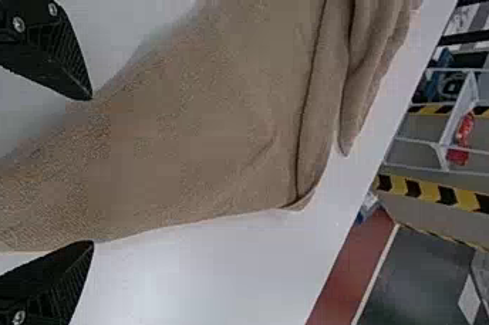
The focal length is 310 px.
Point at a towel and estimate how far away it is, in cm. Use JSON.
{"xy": [195, 144], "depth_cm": 30.9}
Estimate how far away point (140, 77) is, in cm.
27.2
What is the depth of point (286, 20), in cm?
35.9
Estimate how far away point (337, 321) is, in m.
2.461
